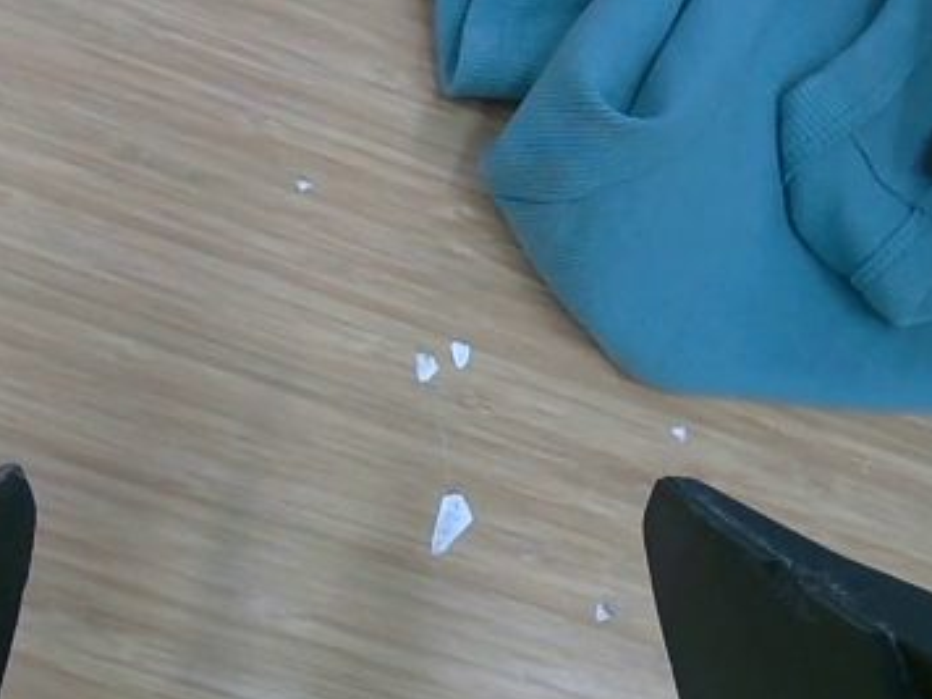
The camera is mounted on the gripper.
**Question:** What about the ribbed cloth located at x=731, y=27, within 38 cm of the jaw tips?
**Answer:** yep

